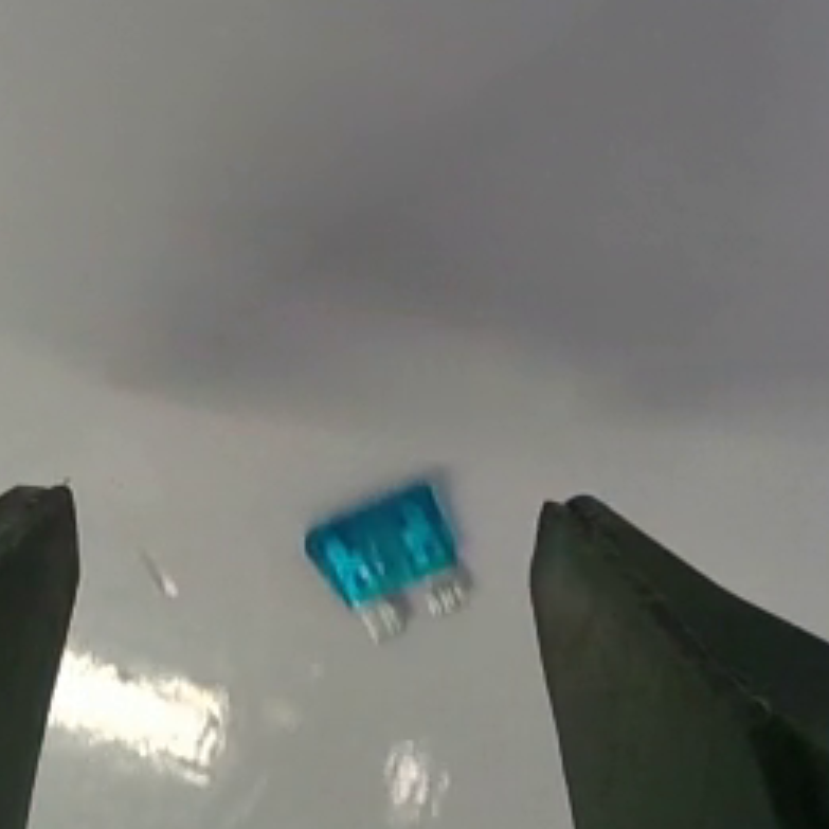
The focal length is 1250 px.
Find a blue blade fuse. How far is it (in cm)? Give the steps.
Position in the image: (385, 551)
Edge pixels: (335, 590), (456, 534)
Size in the image = sqrt((456 - 335)**2 + (590 - 534)**2) = 133 px
Real size ~ 1.9 cm
Depth = focal length * real size / size in the image = 1250 * 1.9 / 133 = 17.9 cm
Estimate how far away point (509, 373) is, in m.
0.168
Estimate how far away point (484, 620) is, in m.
0.180
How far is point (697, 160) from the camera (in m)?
0.158
